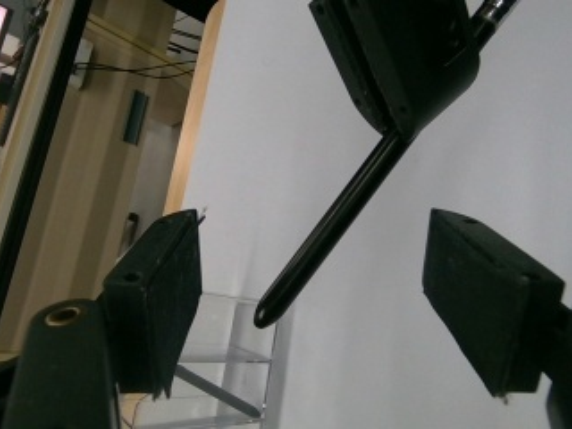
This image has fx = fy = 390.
The spot at pixel (233, 261) has a depth from the camera of thirty-six centimetres.
Between the spot at pixel (494, 45) and the spot at pixel (133, 311), the more distant from the lens is the spot at pixel (494, 45).
Measured from the camera, the spot at pixel (118, 372) is seven centimetres away.
